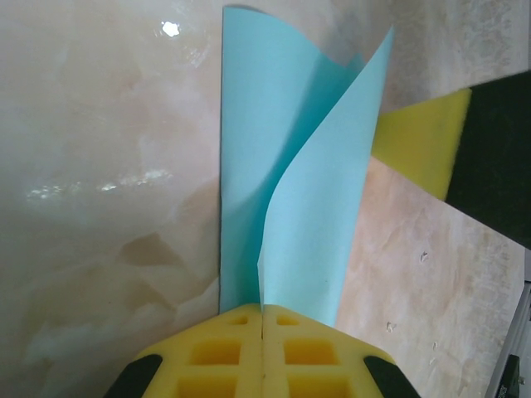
1. L/R offset to the paper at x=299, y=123 from the tips?
I'd say 1.2 centimetres to the right.
2. How far ahead of the fingertips is the paper, measured along the gripper's pointing direction?
Roughly 4.0 centimetres ahead of the tips.
3. How far vertically does the paper sit from the gripper's forward line, in the gripper's own frame?
Offset is 4.7 centimetres up.
